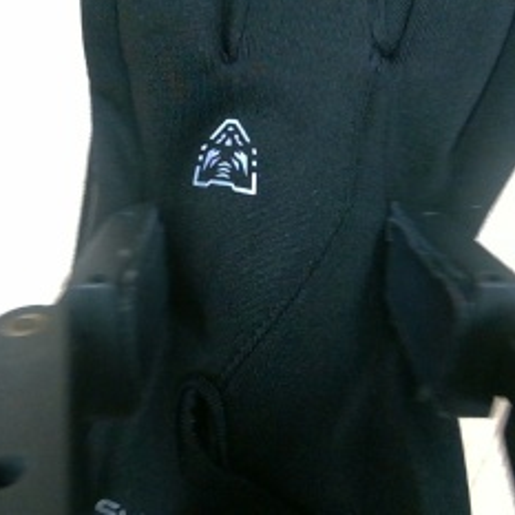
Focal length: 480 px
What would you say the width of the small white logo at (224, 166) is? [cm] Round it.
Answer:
1 centimetre.
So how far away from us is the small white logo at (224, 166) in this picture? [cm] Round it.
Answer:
9 centimetres.
